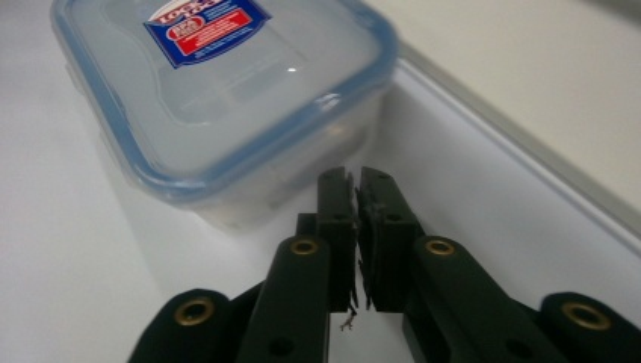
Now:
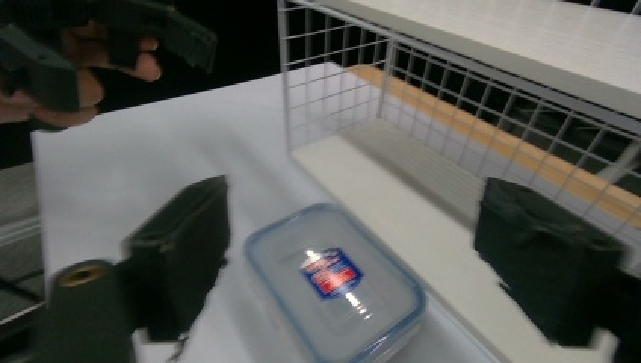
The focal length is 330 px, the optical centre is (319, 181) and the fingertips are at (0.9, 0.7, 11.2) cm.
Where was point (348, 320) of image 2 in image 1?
[221, 96]
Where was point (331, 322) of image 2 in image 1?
[187, 102]
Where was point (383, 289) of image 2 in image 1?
[304, 38]
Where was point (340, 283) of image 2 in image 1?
[219, 36]
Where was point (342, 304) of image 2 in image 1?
[214, 70]
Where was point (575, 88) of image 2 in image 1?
out of view
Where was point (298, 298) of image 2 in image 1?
[131, 69]
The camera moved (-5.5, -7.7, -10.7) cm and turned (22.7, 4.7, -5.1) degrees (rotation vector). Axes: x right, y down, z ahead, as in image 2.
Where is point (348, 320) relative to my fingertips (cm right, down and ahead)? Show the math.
Same point in image 1: (221, 96)
Lens distortion: small
With the camera's turn undone = (221, 96) rotated by (-22.7, -4.7, 5.1) degrees = (196, 219)
Parallax in x = 196 - 348 = -152 px
Pixels from centre = 196 - 319 = -123 px
Depth = (focal length * move right - pixels from centre * move ahead) / parallax = (330 * (-5.5) - (-123) * (-10.7)) / (-152) = (-1815 - 1316.1) / (-152) = -3131.1 / (-152) = 20.6 cm
Right of the camera = (x - centre x) * depth / focal length = (348 - 319) * 20.6 / 330 = 1.8 cm
Down from the camera = (y - centre y) * depth / focal length = (320 - 181) * 20.6 / 330 = 8.7 cm
Offset = (right, down, depth) - fingertips = (1.8, 8.7, 20.6) - (0.9, 0.7, 11.2) = (0.9, 8.0, 9.4) cm
Between the fingers? no
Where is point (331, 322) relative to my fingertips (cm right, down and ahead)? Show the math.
Same point in image 1: (187, 102)
Lens distortion: small
With the camera's turn undone = (187, 102) rotated by (-22.7, -4.7, 5.1) degrees = (159, 221)
Parallax in x = 159 - 331 = -172 px
Pixels from centre = 159 - 319 = -160 px
Depth = (focal length * move right - pixels from centre * move ahead) / parallax = (330 * (-5.5) - (-160) * (-10.7)) / (-172) = (-1815 - 1712) / (-172) = -3527 / (-172) = 20.5 cm
Right of the camera = (x - centre x) * depth / focal length = (331 - 319) * 20.5 / 330 = 0.7 cm
Down from the camera = (y - centre y) * depth / focal length = (322 - 181) * 20.5 / 330 = 8.8 cm
Offset = (right, down, depth) - fingertips = (0.7, 8.8, 20.5) - (0.9, 0.7, 11.2) = (-0.2, 8.1, 9.3) cm
Between the fingers? no
